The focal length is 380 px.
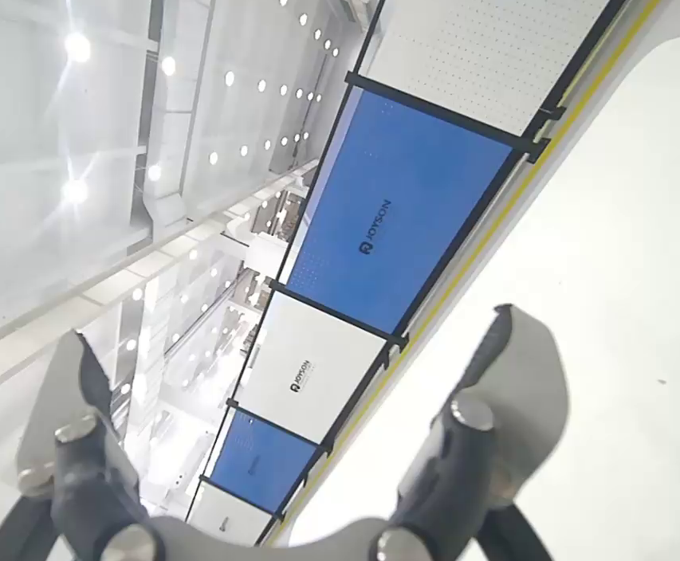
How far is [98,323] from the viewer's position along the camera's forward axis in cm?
608.9

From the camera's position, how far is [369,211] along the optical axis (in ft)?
8.025

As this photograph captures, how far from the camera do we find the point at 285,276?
2682 mm

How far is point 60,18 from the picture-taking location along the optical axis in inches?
128.38

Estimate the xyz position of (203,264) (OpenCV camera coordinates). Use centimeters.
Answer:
(-317.4, -37.0, 814.0)

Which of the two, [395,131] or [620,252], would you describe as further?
[395,131]

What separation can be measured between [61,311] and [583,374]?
713.9 cm

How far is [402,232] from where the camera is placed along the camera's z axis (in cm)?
244.5

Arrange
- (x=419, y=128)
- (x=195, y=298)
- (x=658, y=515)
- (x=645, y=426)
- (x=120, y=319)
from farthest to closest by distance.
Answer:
1. (x=195, y=298)
2. (x=120, y=319)
3. (x=419, y=128)
4. (x=645, y=426)
5. (x=658, y=515)

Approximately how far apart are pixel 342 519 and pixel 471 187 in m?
2.162

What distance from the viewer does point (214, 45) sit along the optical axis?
5602 mm

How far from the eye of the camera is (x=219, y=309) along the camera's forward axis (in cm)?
777.5

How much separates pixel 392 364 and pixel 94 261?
19.577 feet

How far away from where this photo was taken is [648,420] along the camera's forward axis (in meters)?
0.206

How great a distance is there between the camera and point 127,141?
16.546 feet

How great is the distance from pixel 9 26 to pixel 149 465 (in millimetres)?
6716

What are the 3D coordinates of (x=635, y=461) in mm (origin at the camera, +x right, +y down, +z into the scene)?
(146, 93, 201)

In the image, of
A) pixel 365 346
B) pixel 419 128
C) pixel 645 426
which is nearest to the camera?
pixel 645 426

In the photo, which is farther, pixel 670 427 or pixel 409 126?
pixel 409 126

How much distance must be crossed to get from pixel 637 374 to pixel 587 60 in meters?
1.860

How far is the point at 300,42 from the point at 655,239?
9316 millimetres

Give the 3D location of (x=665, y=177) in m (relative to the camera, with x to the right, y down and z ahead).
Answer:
(0.210, -0.065, 0.285)

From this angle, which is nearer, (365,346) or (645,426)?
(645,426)
